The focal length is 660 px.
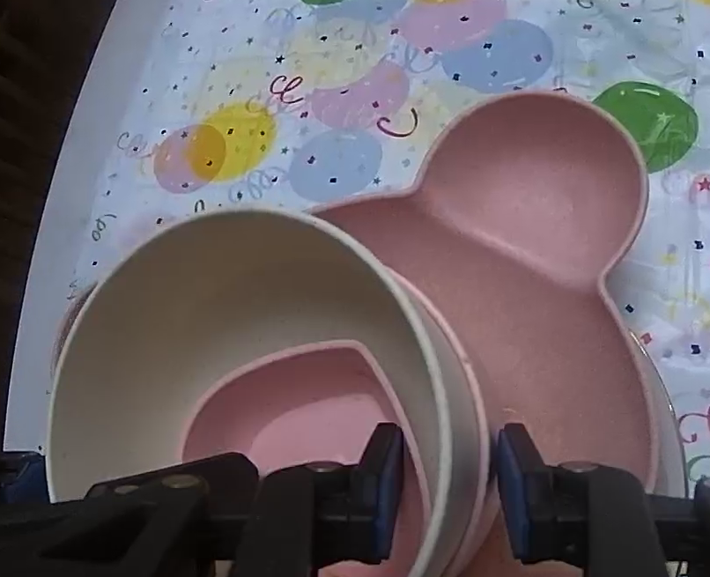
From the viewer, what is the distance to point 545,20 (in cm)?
28.1

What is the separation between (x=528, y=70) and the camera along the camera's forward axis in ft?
0.910

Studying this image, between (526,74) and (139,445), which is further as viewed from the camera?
(526,74)

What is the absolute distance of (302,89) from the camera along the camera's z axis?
0.324 m

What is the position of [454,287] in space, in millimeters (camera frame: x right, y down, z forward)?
(34, 0, 224)

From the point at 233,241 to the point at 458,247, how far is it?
0.091 metres

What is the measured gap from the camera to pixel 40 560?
0.067 m

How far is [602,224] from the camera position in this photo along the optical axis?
0.194 meters

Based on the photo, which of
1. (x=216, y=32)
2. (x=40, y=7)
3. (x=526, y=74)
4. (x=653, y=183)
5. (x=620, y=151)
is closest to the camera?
(x=620, y=151)

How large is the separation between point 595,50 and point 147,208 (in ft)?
0.784

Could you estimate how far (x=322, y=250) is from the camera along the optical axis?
151mm

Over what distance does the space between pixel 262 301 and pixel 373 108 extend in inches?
6.48

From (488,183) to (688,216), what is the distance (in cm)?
8.6

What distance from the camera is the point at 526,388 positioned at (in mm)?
212

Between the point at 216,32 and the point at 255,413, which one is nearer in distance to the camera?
the point at 255,413

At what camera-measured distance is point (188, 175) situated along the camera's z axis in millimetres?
336

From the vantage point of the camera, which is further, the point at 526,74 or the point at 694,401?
the point at 526,74

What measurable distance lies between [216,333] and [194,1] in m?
0.293

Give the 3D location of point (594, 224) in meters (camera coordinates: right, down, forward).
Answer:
(0.075, -0.020, 0.197)

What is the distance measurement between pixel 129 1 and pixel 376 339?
1.218 ft

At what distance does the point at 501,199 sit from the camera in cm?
21.6

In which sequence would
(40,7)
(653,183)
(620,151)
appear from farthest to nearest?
(40,7) > (653,183) > (620,151)

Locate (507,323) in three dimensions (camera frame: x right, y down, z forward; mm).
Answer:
(51, 12, 216)
